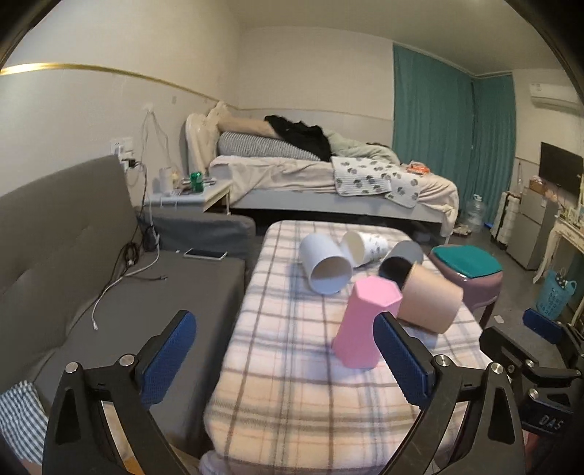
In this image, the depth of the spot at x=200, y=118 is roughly 141 cm.
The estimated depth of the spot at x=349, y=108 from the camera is 245 cm.
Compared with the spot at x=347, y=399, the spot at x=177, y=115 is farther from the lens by 102 cm.
